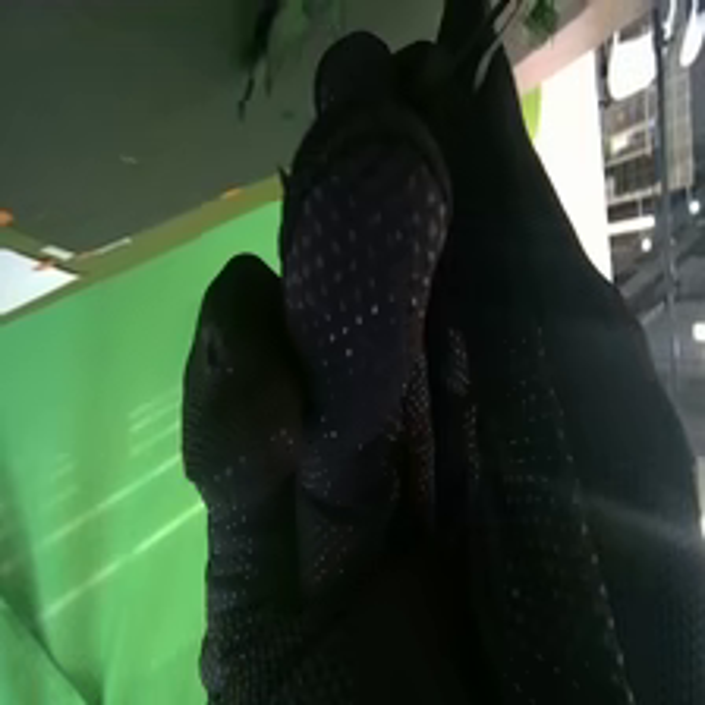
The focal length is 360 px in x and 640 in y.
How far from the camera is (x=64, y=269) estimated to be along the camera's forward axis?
0.256m

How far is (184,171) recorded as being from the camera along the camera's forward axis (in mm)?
212

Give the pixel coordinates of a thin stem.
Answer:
(498,33)

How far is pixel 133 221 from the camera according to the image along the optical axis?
0.245 m
